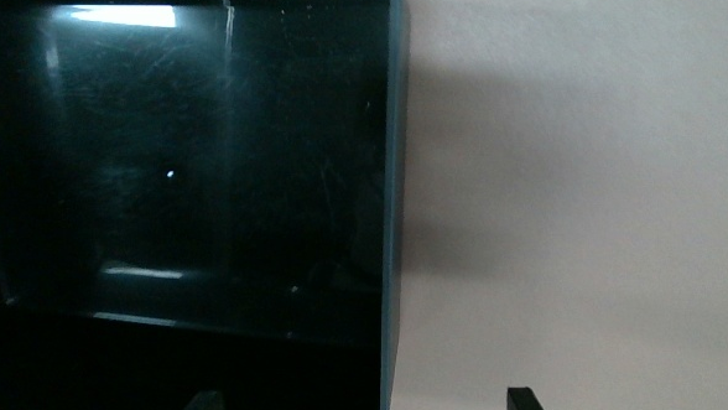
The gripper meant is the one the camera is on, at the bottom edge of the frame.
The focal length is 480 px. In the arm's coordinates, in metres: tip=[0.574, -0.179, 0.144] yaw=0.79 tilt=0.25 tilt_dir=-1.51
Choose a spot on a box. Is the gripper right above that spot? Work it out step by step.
Box: pixel (391, 170)
Where the gripper would land: (389, 329)
Error right in the picture ≈ 0.000 m
Error up in the picture ≈ 0.068 m
Picture right, in the arm's axes = (cos(yaw), sin(yaw)) = (cos(0.79), sin(0.79)) = (0.704, 0.710)
Picture up, in the arm's axes = (-sin(yaw), cos(yaw)) = (-0.710, 0.704)
Move = error right * picture right + error up * picture up = 0.000 * (0.704, 0.710) + 0.068 * (-0.710, 0.704) = (-0.048, 0.048) m
Target = tip + move = (0.574, -0.179) + (-0.048, 0.048) = (0.526, -0.131) m
Distance to move = sqrt((-0.048)^2 + 0.048^2) = 0.068 m
Lined up (within 0.02 m)? 0.068 >= 0.02, so no
